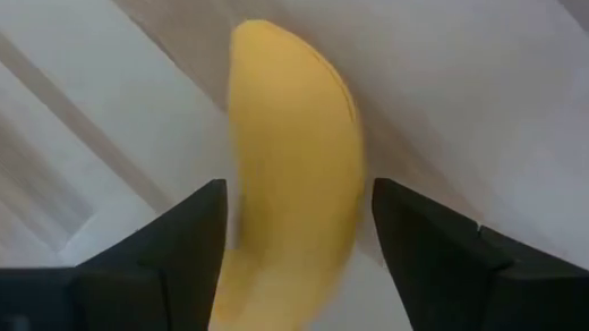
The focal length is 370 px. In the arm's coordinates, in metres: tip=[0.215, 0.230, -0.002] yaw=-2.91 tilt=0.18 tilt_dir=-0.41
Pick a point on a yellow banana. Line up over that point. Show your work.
Yellow banana: at (293, 150)
Spot straight below the gripper: (301, 191)
Error right in the image ~ -0.002 m
Error up in the image ~ 0.015 m
Image right, in the arm's axes = (cos(yaw), sin(yaw)) = (cos(-2.91), sin(-2.91)) = (-0.973, -0.230)
Image up, in the arm's axes = (-sin(yaw), cos(yaw)) = (0.230, -0.973)
Move = error right * image right + error up * image up = -0.002 * (-0.973, -0.230) + 0.015 * (0.230, -0.973) = (0.005, -0.014) m
New position = tip + move = (0.215, 0.230) + (0.005, -0.014) = (0.220, 0.216) m
Distance to move = sqrt(0.005**2 + (-0.014)**2) = 0.015 m
Lined up before moving (within 0.02 m)? 0.015 < 0.02, so yes
